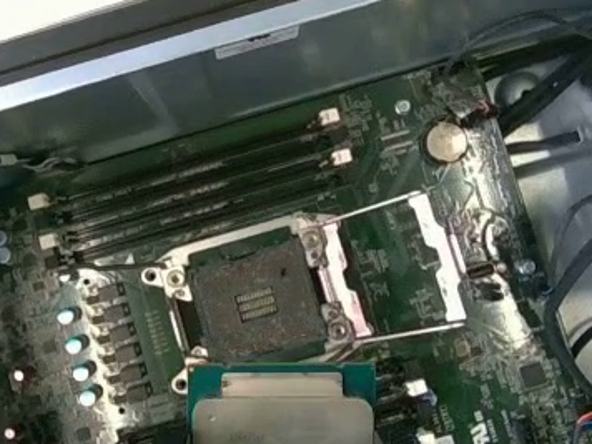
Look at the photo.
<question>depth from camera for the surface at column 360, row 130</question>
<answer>Approximately 33.7 cm.</answer>
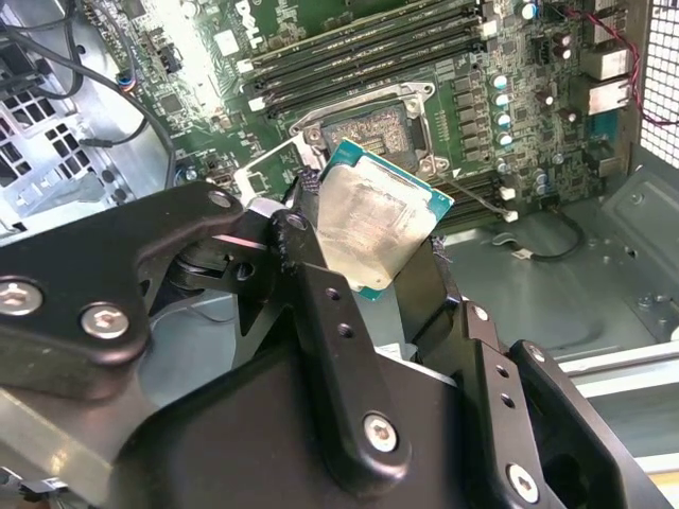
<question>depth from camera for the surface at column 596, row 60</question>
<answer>Approximately 24.8 cm.</answer>
